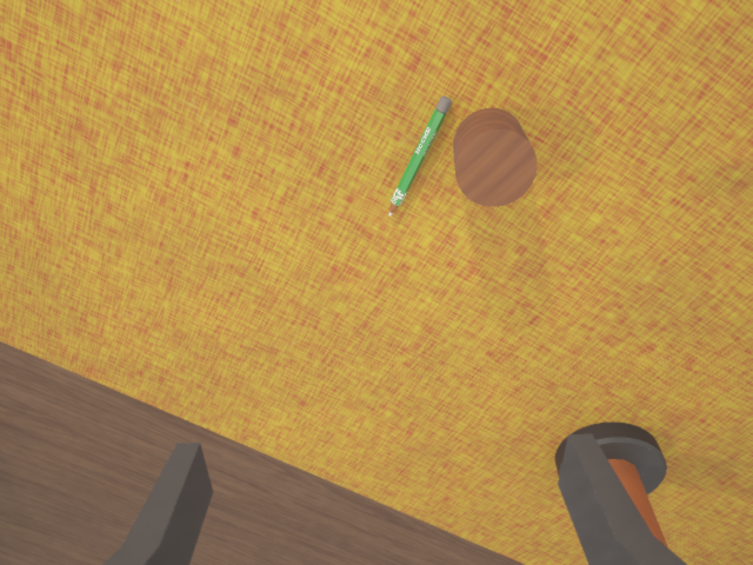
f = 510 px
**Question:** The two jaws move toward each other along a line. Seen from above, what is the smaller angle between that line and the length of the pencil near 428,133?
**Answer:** 65°

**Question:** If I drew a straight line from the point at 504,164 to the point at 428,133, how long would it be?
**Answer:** 6.0 cm

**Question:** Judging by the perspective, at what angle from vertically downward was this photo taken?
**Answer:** 32°

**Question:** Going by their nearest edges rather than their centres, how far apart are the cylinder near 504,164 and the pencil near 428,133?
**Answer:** 1.1 cm

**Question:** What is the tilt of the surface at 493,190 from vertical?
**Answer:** 90°

